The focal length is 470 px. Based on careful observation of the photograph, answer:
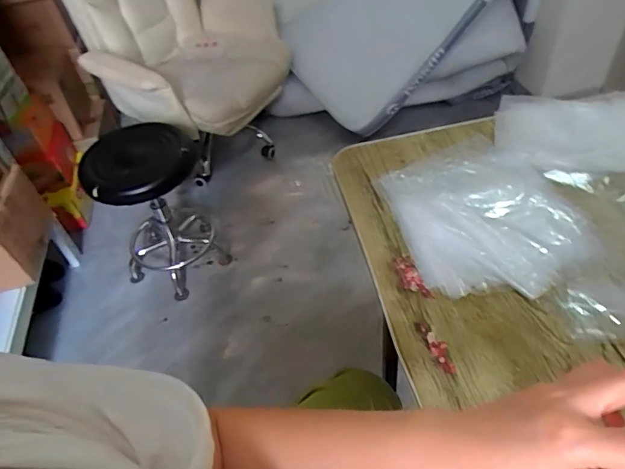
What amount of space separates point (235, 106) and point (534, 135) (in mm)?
1206

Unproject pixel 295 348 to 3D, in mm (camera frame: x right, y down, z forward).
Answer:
(-50, 338, 1384)

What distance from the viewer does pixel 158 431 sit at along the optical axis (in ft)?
1.012

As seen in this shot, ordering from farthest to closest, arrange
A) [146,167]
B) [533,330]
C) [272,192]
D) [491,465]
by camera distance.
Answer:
[272,192], [146,167], [533,330], [491,465]

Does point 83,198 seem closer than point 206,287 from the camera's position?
No

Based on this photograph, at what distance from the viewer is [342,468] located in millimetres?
346

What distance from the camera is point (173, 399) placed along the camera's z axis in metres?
0.343

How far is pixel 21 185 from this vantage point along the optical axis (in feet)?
4.730

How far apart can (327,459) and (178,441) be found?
112 mm

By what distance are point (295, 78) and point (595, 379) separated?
2.077 meters

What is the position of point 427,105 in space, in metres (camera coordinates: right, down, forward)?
(0.512, -0.575, 2.093)

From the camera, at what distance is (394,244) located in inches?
25.48

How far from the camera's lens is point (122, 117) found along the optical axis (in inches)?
83.23

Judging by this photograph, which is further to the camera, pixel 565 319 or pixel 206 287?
pixel 206 287

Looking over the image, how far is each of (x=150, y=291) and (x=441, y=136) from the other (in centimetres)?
123.5

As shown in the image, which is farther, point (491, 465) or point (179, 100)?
point (179, 100)

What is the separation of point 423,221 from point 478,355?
0.627 ft

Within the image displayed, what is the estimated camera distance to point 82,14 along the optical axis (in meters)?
2.151

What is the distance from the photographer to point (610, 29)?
173.5 centimetres

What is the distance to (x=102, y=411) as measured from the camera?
27.4 centimetres

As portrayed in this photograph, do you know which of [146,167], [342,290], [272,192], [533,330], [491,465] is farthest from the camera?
[272,192]

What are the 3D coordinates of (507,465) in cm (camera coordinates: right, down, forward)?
(11.9, 14.1, 28.6)

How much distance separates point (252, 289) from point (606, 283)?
3.946ft
